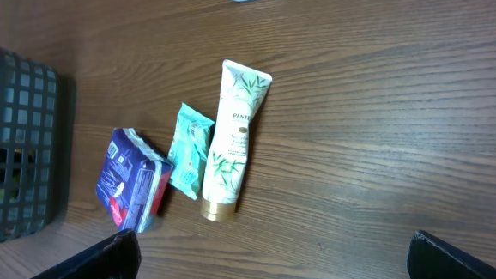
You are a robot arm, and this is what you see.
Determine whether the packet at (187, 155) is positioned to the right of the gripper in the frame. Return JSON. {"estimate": false}
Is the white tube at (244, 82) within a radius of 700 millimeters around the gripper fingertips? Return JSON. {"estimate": true}
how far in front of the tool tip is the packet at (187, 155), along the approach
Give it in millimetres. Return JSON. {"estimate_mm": 306}
